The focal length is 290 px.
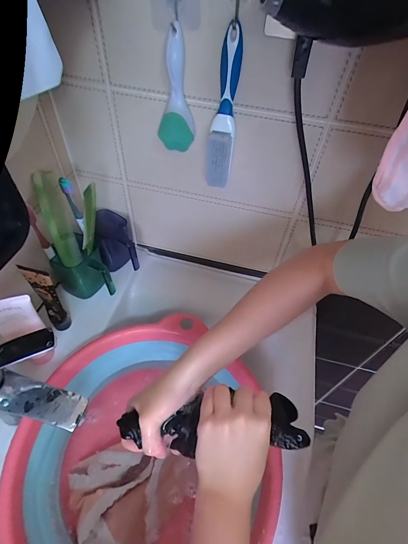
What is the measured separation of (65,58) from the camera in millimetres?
390

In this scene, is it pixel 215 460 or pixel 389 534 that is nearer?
pixel 389 534

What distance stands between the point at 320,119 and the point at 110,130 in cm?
30.8

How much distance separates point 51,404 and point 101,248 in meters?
0.317

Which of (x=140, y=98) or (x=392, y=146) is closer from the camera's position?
(x=392, y=146)

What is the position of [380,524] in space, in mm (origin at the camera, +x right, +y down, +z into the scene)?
(137, 196, 228)

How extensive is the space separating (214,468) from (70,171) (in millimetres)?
510

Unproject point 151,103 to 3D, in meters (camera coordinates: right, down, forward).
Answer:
(-0.074, -0.235, 0.408)

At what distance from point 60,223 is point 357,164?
18.35 inches

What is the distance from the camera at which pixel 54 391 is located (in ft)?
1.141

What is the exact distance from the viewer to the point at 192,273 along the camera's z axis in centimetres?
63.4

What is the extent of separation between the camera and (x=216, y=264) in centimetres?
62.8

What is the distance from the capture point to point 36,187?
442 mm

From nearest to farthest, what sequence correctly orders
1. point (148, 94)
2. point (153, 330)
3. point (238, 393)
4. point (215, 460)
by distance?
point (215, 460)
point (238, 393)
point (148, 94)
point (153, 330)

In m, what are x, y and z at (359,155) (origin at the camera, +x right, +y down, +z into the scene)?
(0.207, -0.155, 0.390)

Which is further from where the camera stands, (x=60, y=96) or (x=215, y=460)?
(x=60, y=96)

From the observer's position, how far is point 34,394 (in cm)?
34.2

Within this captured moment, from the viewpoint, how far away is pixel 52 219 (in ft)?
1.575

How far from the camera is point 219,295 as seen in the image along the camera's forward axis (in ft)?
2.021

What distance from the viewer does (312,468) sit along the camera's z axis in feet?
1.289

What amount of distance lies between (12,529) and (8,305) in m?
0.256

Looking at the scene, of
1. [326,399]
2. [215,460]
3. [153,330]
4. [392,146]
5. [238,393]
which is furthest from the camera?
[326,399]

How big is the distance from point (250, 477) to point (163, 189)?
1.413 ft
